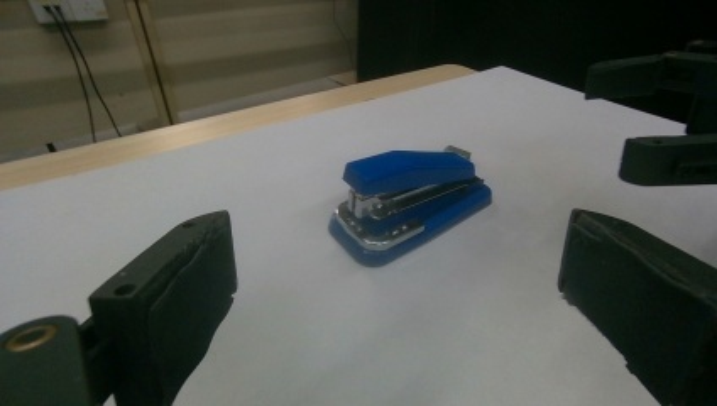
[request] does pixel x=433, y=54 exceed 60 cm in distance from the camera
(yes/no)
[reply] yes
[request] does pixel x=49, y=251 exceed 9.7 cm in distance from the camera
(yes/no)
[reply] yes
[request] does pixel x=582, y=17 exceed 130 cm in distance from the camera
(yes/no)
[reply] no
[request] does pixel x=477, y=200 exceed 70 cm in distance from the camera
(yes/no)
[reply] no
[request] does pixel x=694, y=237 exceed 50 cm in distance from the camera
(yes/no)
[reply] no
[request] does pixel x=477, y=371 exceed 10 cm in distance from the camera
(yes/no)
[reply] yes
